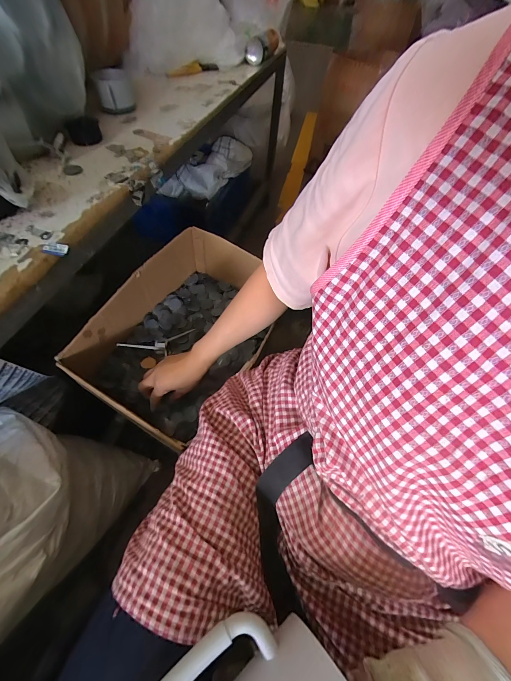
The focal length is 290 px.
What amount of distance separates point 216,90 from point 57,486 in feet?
3.410

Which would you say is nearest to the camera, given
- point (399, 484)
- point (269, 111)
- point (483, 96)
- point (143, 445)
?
point (483, 96)

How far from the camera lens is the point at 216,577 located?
0.289 metres

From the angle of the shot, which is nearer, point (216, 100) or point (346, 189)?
point (346, 189)

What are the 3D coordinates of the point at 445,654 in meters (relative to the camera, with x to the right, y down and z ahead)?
(0.144, 0.238, 0.220)

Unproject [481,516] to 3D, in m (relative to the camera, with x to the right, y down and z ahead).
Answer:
(0.136, 0.106, 0.175)

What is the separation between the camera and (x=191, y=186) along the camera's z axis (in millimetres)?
1243

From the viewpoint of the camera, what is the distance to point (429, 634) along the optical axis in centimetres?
30.2

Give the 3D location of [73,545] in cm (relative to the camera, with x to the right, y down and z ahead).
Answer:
(-33.0, 37.3, 52.8)

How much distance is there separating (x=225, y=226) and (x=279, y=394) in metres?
1.259

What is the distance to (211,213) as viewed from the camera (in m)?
1.342

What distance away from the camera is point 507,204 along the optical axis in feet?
0.463

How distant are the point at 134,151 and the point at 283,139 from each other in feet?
4.029

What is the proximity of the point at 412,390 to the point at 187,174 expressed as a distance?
4.275 ft

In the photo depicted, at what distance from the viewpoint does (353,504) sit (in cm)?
27.5

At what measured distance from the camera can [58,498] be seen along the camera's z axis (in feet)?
1.464

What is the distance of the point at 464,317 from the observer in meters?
0.152

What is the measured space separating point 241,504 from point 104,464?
0.465m

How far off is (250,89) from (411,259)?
1096 millimetres

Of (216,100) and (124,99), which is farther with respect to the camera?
(216,100)

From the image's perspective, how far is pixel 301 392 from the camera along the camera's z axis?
1.106 ft

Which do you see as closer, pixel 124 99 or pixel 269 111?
pixel 124 99

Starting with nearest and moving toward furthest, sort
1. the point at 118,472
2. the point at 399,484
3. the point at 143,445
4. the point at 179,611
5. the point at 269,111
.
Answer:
the point at 399,484 → the point at 179,611 → the point at 118,472 → the point at 143,445 → the point at 269,111
